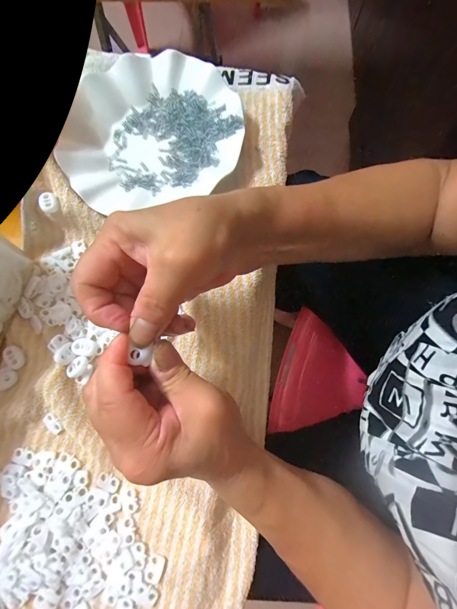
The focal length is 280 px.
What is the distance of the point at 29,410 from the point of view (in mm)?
238

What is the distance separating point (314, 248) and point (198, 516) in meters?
0.233

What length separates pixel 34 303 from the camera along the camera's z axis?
26.0 centimetres

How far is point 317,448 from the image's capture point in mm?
359

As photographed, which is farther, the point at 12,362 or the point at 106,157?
the point at 106,157

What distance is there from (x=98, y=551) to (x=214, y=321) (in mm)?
202

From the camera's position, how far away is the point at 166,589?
0.215 meters

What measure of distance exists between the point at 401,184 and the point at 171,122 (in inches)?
9.25

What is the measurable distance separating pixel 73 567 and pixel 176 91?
0.447 meters

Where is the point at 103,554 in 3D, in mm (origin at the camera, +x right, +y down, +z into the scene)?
(-98, 196, 216)

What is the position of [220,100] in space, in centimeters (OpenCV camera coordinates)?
(-0.9, -21.0, 28.3)

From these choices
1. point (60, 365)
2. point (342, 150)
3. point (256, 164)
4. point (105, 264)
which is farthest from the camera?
point (342, 150)

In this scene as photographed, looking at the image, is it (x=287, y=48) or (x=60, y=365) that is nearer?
(x=60, y=365)

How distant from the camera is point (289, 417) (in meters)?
0.453

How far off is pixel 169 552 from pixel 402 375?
239mm

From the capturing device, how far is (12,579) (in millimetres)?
212

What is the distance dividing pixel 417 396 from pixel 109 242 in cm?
25.2

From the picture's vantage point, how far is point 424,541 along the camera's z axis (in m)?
0.168

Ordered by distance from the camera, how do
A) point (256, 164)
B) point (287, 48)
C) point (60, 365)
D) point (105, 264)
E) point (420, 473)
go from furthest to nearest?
point (287, 48) > point (256, 164) > point (60, 365) > point (420, 473) > point (105, 264)

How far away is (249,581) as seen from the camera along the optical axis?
0.743ft

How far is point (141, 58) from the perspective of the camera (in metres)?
0.295

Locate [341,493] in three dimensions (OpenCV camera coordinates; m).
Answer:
(0.095, 0.159, 0.231)

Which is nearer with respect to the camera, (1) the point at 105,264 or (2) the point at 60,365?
(1) the point at 105,264
